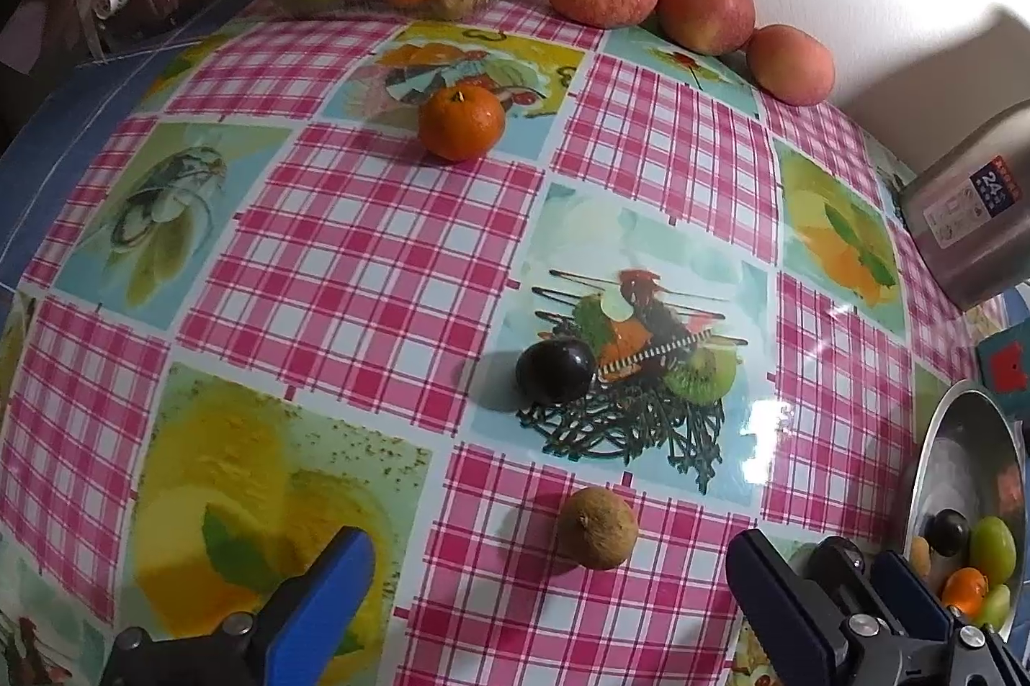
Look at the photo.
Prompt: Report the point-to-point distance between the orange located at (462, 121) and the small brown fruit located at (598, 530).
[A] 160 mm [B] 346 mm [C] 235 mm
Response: A

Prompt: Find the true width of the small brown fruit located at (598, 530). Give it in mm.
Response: 25 mm

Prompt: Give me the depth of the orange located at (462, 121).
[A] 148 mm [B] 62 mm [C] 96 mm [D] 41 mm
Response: A

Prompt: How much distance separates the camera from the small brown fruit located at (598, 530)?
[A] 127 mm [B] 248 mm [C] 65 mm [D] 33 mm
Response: A

